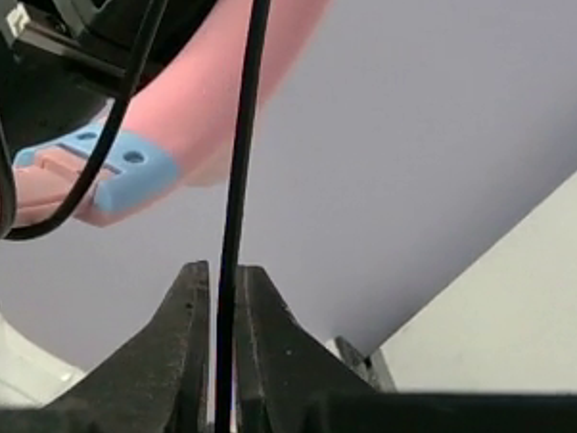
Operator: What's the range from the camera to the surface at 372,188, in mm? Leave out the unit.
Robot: 735
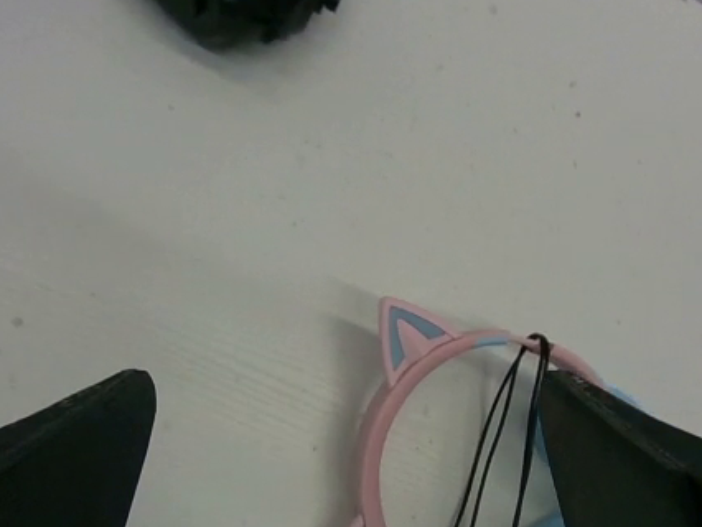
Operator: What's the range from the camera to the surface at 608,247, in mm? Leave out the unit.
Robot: 503
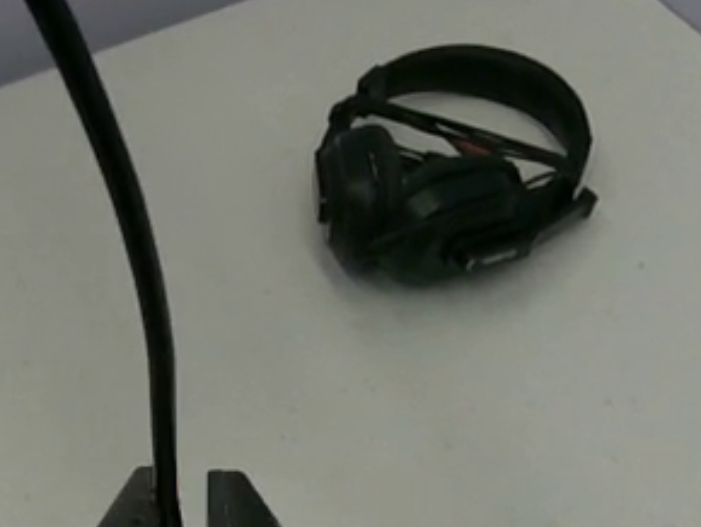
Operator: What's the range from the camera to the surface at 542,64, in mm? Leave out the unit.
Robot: 659
